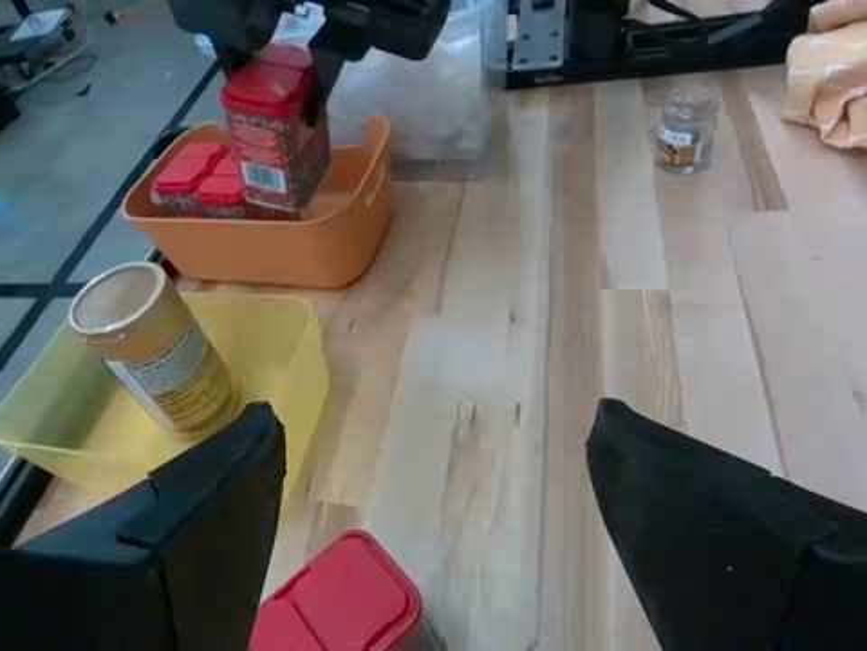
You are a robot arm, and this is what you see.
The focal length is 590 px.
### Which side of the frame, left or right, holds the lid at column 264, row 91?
left

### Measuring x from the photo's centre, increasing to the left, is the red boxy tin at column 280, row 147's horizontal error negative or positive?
positive

